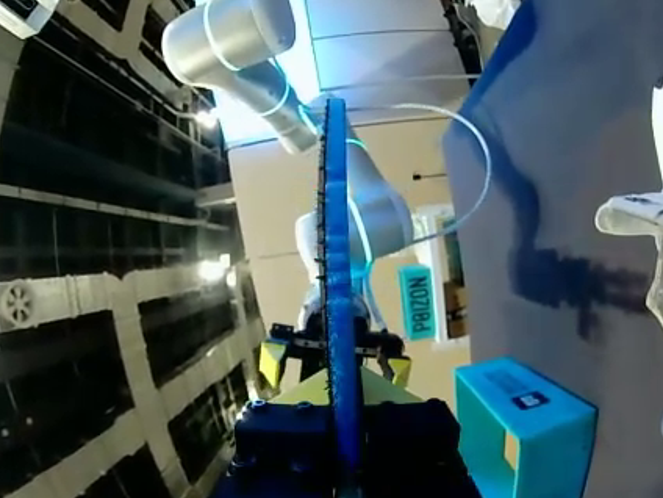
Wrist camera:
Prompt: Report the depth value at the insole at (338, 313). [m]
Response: 0.08 m

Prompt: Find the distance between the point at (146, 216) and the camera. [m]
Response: 4.83 m

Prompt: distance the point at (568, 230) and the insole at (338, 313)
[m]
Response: 0.49 m

